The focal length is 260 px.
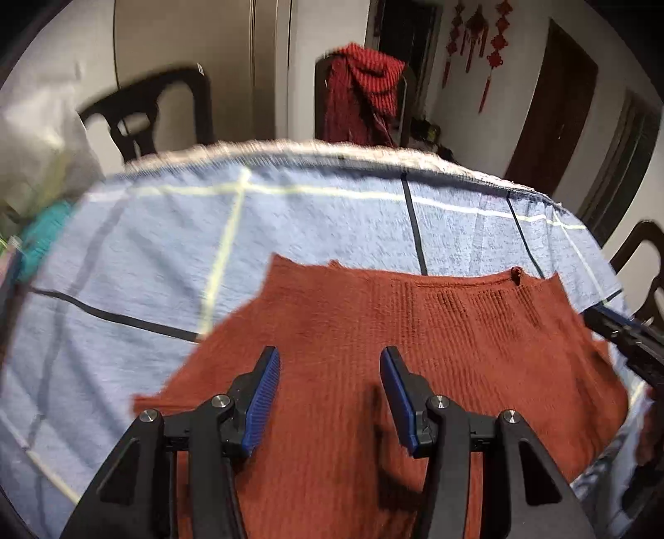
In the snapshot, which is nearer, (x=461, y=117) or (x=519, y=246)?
(x=519, y=246)

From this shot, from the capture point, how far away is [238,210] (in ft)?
0.691

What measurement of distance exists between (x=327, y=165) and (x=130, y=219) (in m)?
0.212

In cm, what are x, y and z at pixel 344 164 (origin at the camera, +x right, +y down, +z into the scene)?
(1.6, -11.6, 23.1)

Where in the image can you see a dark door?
(556, 104)

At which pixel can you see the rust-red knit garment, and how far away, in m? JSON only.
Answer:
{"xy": [415, 332], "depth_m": 0.149}

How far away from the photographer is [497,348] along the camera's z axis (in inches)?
5.67

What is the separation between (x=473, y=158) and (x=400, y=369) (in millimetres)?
2522

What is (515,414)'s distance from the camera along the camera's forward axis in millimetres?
60

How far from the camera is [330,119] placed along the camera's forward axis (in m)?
0.764

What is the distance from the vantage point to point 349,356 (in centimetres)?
13.5

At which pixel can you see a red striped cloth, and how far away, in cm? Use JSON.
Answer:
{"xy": [365, 91], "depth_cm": 67.8}

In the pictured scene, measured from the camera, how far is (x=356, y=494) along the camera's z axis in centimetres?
8.3

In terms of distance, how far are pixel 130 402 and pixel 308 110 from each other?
134.8cm

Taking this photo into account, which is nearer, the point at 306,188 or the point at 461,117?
the point at 306,188

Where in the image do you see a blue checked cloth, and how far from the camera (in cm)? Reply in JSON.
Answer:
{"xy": [208, 232], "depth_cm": 19.6}

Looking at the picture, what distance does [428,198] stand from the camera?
0.234 m

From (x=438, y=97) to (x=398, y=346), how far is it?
315.2 centimetres

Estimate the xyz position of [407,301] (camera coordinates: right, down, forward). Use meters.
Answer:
(0.054, 0.013, 0.165)

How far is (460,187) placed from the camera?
0.813 feet

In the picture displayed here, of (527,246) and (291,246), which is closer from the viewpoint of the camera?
(291,246)
